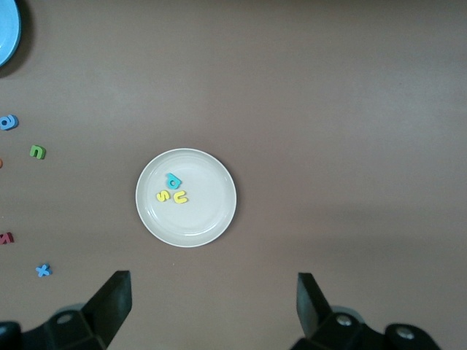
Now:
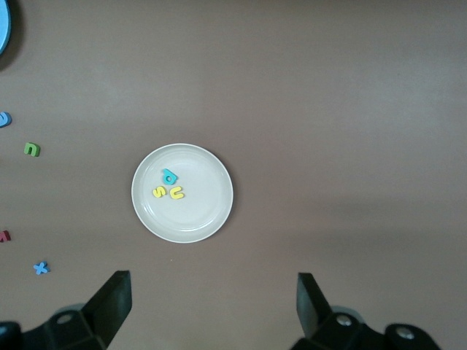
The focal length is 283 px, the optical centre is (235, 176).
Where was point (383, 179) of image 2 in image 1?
[385, 186]
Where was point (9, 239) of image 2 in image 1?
[12, 241]
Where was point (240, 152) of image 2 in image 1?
[244, 157]
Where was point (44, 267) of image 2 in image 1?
[47, 269]
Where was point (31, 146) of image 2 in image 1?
[36, 149]
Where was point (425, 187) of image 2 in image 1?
[426, 195]
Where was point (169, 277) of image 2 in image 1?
[171, 281]
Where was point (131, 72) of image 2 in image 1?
[138, 77]
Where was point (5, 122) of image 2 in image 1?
[12, 124]
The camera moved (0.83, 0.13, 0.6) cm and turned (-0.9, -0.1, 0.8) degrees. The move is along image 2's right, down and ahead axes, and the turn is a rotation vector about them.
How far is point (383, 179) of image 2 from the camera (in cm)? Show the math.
Same point in image 1: (385, 186)
Lens distortion: small
Without the rotation = (385, 186) rotated by (0.9, 0.1, -0.8) degrees = (386, 179)
Parallax in x = 386 - 383 = 3 px, too small to triangulate
Depth ≈ 56.2 cm
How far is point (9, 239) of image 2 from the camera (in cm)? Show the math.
Same point in image 1: (12, 241)
Lens distortion: small
Without the rotation = (12, 241) rotated by (0.9, 0.1, -0.8) degrees = (14, 239)
Parallax in x = 14 - 9 = 5 px, too small to triangulate
Depth ≈ 59.4 cm
